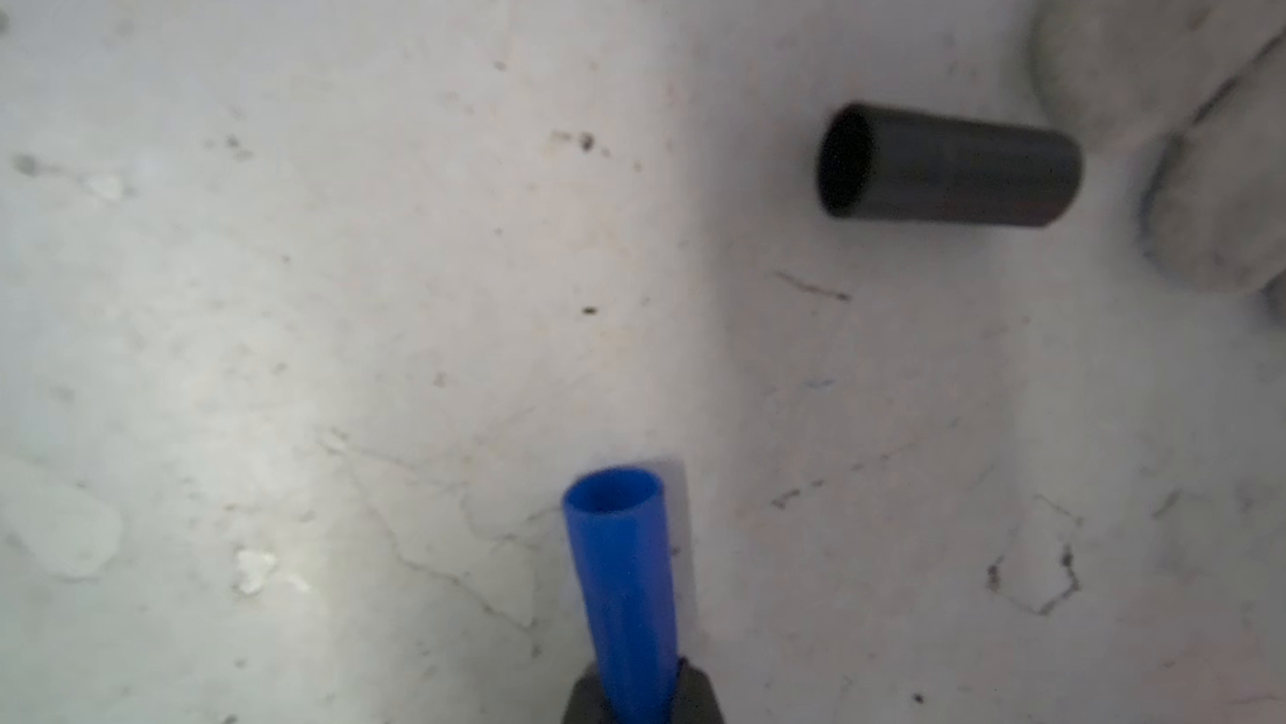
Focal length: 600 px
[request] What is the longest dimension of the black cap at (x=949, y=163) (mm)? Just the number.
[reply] 37
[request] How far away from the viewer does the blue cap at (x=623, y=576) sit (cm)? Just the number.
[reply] 7.8
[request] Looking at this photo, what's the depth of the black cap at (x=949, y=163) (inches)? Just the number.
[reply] 3.0
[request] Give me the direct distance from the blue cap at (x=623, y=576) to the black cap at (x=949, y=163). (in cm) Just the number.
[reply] 6.5
